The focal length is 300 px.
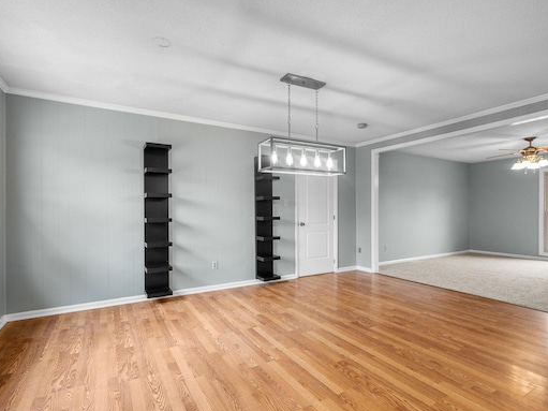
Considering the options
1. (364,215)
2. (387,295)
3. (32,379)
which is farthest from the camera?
(364,215)

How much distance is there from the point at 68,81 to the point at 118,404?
10.3 ft

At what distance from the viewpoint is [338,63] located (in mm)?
2851

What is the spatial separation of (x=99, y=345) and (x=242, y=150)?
3253 millimetres

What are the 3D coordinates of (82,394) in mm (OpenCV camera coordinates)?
(-1287, 1267, 2020)

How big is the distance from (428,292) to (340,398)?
3.21 m

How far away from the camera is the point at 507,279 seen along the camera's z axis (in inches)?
206

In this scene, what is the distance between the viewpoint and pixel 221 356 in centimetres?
252

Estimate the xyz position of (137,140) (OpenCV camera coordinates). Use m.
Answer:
(-1.85, -0.89, 4.14)

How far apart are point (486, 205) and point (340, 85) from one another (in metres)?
7.31

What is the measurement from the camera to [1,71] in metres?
3.05

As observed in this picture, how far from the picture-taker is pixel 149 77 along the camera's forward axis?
3.19 m

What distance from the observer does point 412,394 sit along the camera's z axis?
1974 millimetres

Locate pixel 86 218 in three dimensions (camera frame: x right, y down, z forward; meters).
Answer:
(-2.36, 0.16, 3.81)

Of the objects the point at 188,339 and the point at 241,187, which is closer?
the point at 188,339

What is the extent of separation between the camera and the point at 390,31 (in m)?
2.34

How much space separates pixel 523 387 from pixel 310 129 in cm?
419

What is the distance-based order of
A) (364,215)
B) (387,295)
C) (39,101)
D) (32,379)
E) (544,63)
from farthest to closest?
(364,215) → (387,295) → (39,101) → (544,63) → (32,379)

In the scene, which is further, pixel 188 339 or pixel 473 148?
pixel 473 148

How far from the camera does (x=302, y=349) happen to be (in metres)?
2.64

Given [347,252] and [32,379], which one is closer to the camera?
[32,379]

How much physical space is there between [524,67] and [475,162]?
6.49 meters

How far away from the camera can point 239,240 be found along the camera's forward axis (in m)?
4.87
